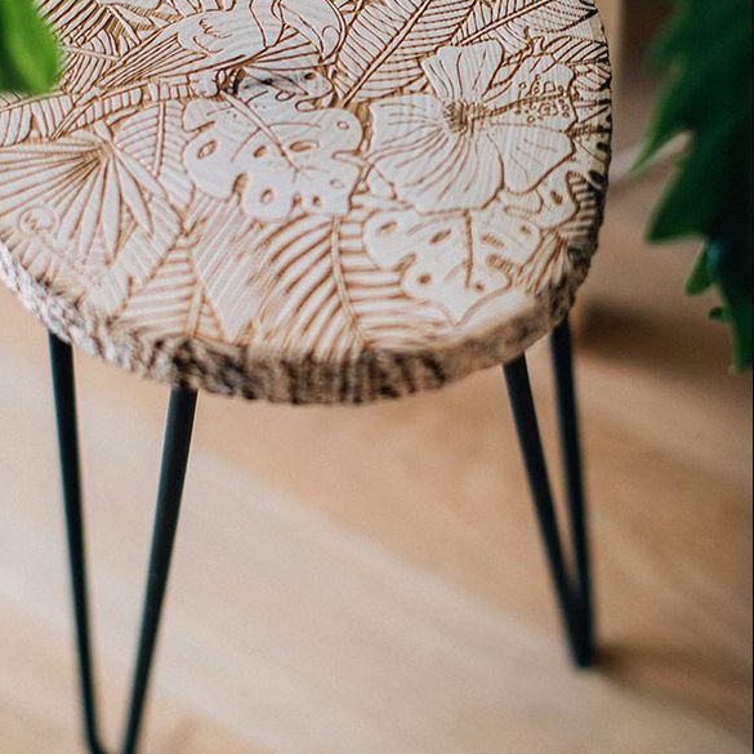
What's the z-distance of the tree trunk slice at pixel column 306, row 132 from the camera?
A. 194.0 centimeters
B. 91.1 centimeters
B. 91.1 centimeters
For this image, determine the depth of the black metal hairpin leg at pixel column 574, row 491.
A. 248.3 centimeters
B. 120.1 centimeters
B. 120.1 centimeters
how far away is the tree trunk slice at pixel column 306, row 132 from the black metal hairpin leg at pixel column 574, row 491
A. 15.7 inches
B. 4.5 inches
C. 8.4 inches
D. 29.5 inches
A. 15.7 inches
